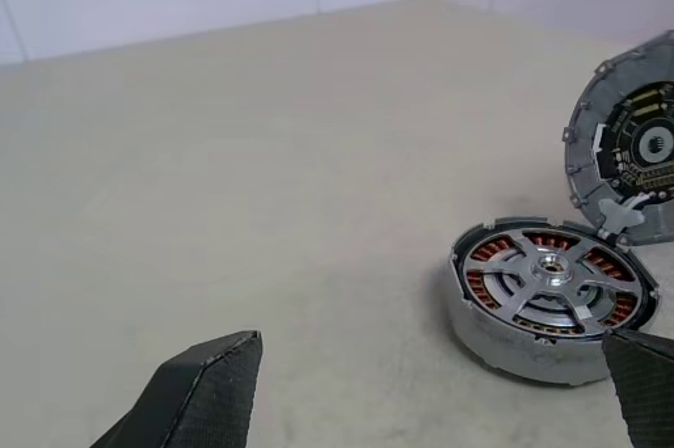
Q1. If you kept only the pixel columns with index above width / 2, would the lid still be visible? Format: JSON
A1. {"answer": "yes"}

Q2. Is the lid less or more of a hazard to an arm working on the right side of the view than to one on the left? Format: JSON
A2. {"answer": "more"}

